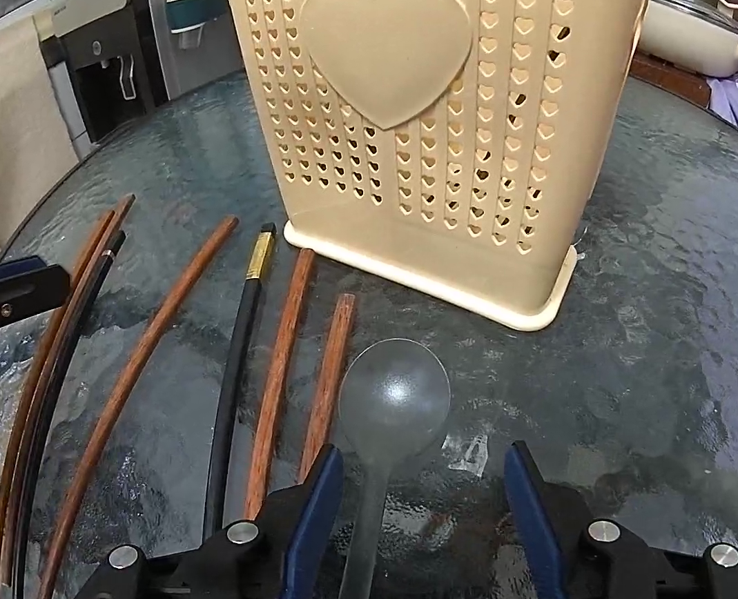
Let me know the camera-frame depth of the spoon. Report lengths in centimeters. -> 14.0 centimetres
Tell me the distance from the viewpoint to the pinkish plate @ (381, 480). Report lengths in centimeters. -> I can't spot any pinkish plate.
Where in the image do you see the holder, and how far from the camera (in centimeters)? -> (427, 85), 10.9 centimetres
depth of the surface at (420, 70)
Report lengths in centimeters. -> 10.7 centimetres
